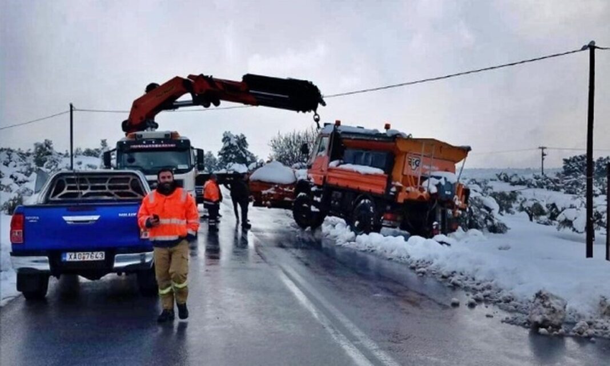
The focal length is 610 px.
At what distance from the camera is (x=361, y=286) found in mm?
9633

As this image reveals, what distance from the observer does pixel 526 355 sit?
237 inches

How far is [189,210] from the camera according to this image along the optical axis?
23.9 ft

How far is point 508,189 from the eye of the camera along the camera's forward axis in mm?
46062

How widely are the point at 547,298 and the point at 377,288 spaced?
9.17 ft

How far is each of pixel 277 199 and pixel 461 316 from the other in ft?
46.3

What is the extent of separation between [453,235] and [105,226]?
38.0 feet

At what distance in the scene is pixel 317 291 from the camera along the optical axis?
8.98 metres

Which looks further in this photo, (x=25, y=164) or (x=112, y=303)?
(x=25, y=164)

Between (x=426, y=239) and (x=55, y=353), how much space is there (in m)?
10.2

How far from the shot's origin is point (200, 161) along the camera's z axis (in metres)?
20.2

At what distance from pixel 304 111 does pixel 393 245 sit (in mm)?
5029

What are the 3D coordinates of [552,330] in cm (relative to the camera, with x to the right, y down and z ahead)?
(281, 168, 698)

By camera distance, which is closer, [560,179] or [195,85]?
[195,85]

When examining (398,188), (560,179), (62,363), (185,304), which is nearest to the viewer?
(62,363)

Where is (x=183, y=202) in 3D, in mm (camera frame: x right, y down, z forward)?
(-1439, 230, 7277)

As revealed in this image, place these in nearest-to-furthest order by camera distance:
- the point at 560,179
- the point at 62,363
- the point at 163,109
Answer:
the point at 62,363 → the point at 163,109 → the point at 560,179

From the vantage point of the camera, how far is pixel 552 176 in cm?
5753

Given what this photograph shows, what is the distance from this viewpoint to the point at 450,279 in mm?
10336

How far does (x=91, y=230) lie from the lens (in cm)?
786

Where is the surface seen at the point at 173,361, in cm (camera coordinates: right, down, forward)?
(-119, 162, 555)

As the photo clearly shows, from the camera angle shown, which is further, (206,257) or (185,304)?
(206,257)

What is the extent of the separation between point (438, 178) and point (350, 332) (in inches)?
418
